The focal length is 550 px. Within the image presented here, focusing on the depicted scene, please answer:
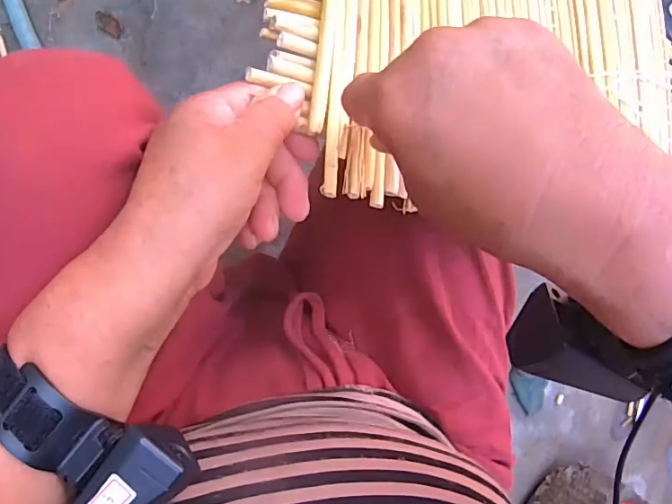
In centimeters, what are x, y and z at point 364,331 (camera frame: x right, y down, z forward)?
(2.0, 5.4, 37.6)

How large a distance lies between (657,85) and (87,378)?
0.523 m

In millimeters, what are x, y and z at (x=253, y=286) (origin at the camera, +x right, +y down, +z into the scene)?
(-59, 24, 396)

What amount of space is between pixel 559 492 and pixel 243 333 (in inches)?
27.61

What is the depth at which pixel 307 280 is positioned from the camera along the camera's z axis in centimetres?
40.3

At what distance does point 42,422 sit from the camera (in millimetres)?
193

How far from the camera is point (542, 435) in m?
0.862

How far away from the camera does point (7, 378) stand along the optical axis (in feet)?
0.642

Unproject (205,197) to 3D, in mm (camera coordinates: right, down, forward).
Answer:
(-52, -23, 218)

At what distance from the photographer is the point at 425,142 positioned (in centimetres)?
17.3

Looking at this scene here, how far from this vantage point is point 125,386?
0.229 meters

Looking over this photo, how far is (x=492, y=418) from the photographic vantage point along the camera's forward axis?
38.9 centimetres

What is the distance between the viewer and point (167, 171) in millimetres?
218

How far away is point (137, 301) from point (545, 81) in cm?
17.1

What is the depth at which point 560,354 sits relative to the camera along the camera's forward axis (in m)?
0.196

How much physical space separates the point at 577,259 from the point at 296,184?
15.1 cm
